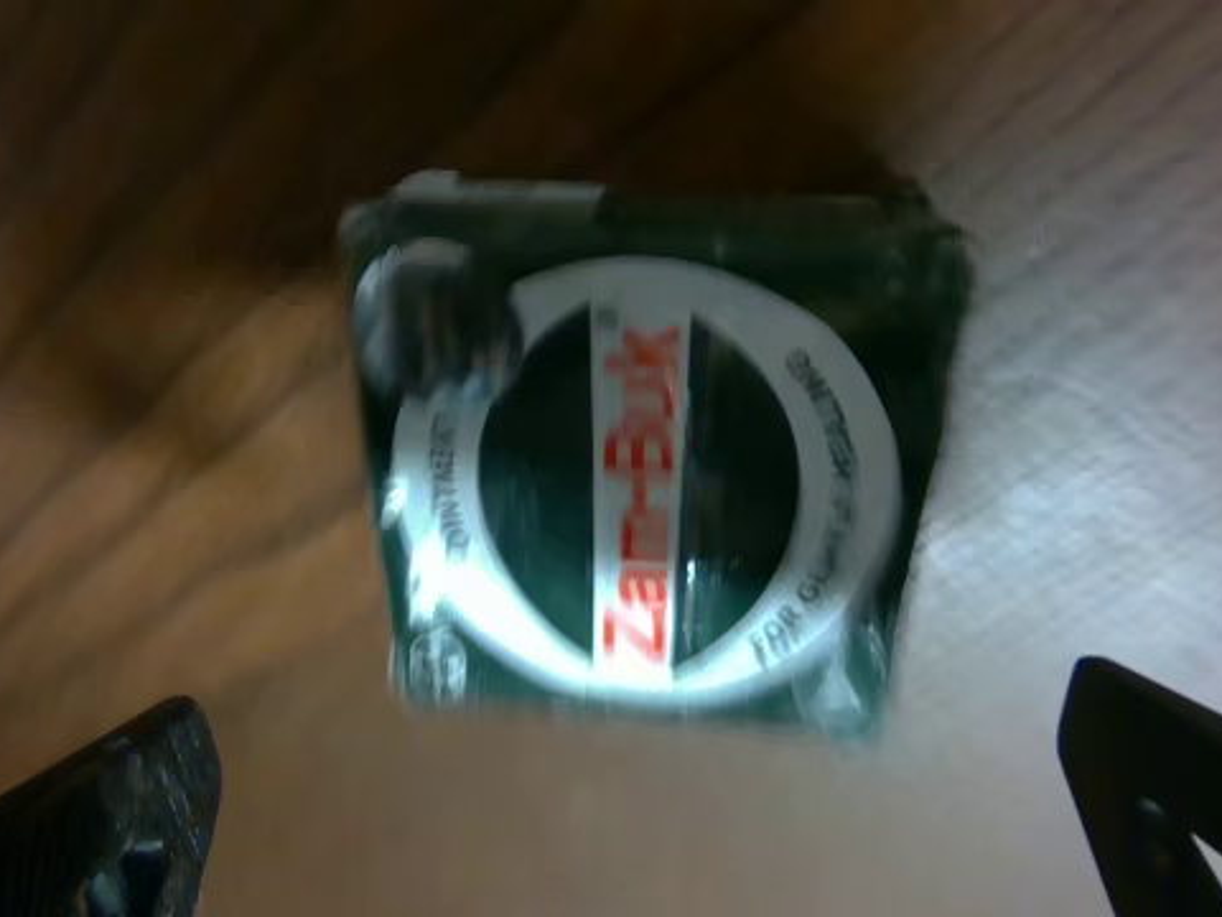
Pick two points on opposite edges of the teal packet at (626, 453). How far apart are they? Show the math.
Actual span ≈ 6.2 cm
Endpoints: (368, 445), (930, 464)
Span in pixels = √((930 − 368)² + (464 − 445)²) = 562 px
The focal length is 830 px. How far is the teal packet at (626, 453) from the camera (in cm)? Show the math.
Depth = focal length × actual span ÷ span in pixels = 830 × 6.2 ÷ 562 = 9.2 cm
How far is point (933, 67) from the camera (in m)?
0.09
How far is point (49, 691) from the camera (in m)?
0.15
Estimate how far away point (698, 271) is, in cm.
8.1
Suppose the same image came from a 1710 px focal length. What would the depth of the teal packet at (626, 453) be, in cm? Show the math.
Depth = focal length × actual span ÷ span in pixels = 1710 × 6.2 ÷ 562 = 18.9 cm
